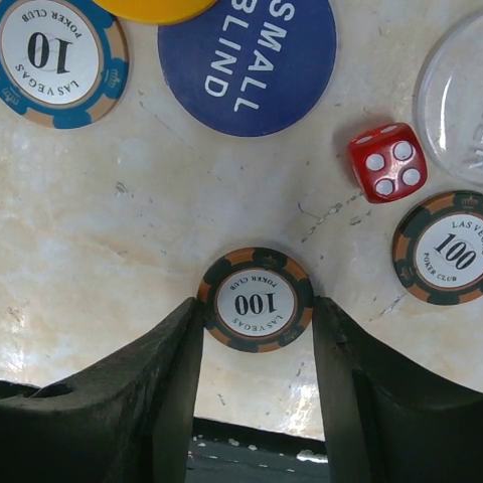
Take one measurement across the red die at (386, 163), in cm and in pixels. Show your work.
Real span ≈ 1.8 cm
Edges: (355, 174), (422, 152)
Span in the image = sqrt((422 - 355)^2 + (174 - 152)^2) = 71 px
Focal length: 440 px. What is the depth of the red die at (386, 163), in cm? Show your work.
Distance = focal length * real span / span in the image = 440 * 1.8 / 71 = 11.2 cm
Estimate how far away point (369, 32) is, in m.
0.12
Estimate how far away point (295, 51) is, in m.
0.12
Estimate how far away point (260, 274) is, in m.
0.14
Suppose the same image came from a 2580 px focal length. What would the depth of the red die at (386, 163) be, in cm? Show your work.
Distance = focal length * real span / span in the image = 2580 * 1.8 / 71 = 65.4 cm
